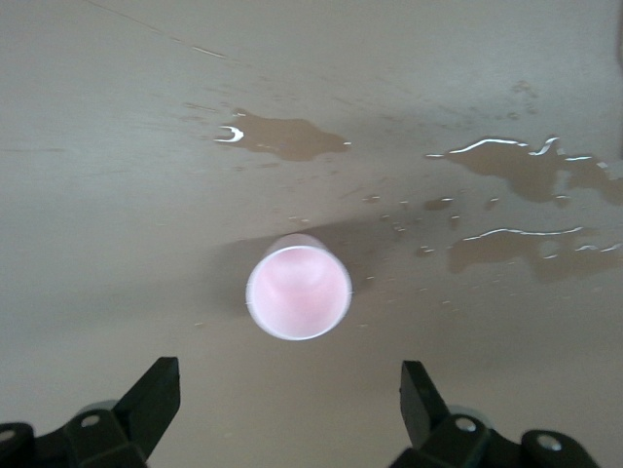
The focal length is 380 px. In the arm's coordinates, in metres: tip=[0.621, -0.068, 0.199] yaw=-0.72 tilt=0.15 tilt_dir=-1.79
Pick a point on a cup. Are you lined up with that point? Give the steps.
Cup: pixel (299, 288)
Where the gripper would land: (288, 258)
Error right in the image: about 0.009 m
Error up in the image: about -0.030 m
Image right, in the arm's axes = (cos(yaw), sin(yaw)) = (cos(-0.72), sin(-0.72)) = (0.752, -0.659)
Image up, in the arm's axes = (-sin(yaw), cos(yaw)) = (0.659, 0.752)
Move = error right * image right + error up * image up = 0.009 * (0.752, -0.659) + (-0.030) * (0.659, 0.752) = (-0.013, -0.028) m
New position = tip + move = (0.621, -0.068) + (-0.013, -0.028) = (0.608, -0.096) m
Distance to move = sqrt((-0.013)^2 + (-0.028)^2) = 0.031 m
Lined up (within 0.02 m)? 0.031 >= 0.02, so no
